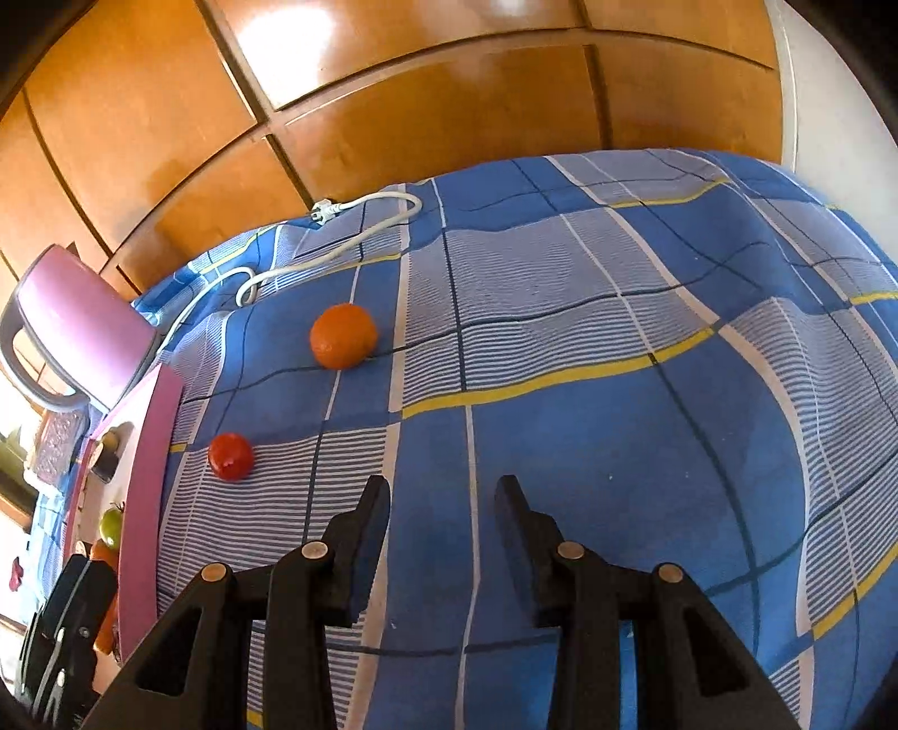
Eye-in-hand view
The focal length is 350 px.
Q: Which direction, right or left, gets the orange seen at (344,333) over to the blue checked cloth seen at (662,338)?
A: Right.
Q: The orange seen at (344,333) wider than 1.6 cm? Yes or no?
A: Yes.
